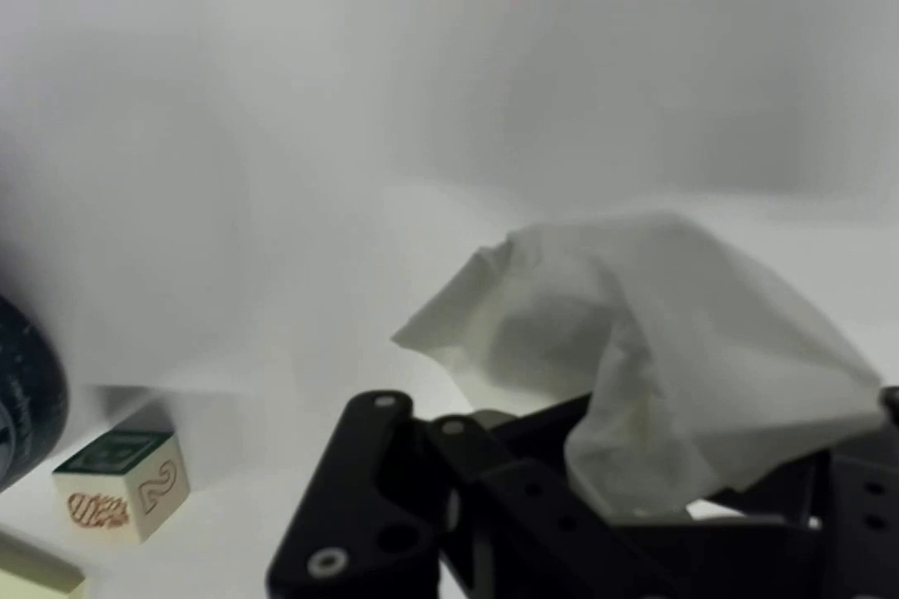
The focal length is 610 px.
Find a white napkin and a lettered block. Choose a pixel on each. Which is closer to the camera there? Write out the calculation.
White napkin: pixel (703, 307), depth ≈ 13.5 cm
Lettered block: pixel (122, 487), depth ≈ 22.3 cm
Compare the depths: 13.5 < 22.3
Answer: white napkin
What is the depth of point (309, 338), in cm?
22.6
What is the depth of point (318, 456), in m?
0.244
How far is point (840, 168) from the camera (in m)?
0.184
